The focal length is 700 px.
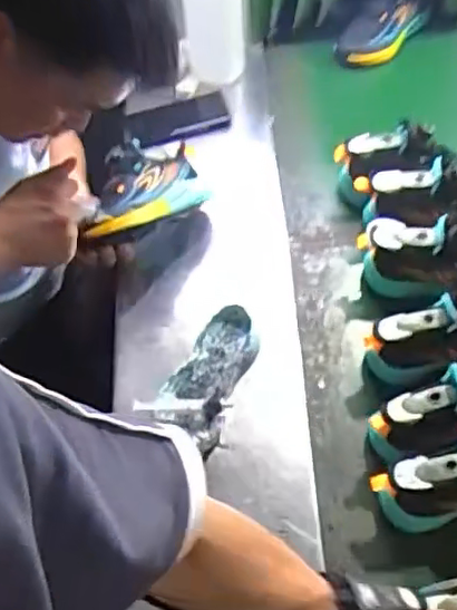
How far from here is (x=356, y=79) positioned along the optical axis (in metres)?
1.212

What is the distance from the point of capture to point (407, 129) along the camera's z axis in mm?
947

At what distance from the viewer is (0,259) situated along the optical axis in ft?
2.442

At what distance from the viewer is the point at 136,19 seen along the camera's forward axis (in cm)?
74.4

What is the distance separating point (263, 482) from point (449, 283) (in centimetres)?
35.0

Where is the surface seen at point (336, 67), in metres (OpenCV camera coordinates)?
(0.187, -0.414, 1.214)

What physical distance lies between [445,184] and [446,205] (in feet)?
0.089

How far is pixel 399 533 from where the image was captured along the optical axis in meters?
0.804

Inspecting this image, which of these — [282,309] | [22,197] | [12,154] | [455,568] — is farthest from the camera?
[282,309]

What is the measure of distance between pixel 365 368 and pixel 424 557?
234 millimetres

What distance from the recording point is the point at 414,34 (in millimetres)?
1238

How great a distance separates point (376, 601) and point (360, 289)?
533 millimetres

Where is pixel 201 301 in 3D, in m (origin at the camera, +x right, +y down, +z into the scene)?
(-0.047, -0.006, 1.191)

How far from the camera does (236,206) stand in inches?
45.50

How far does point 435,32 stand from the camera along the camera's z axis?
1217 mm

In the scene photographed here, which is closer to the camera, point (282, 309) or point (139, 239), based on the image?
point (139, 239)

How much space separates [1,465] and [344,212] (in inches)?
32.86

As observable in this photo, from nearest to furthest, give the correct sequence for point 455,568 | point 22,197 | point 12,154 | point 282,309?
1. point 22,197
2. point 455,568
3. point 12,154
4. point 282,309

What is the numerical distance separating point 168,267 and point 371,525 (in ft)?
1.432

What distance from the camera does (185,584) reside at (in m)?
0.447

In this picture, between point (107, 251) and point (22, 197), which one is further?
point (107, 251)

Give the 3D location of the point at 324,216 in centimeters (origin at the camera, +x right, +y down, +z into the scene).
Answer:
(14.0, -12.8, 101.4)

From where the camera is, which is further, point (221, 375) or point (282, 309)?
point (282, 309)
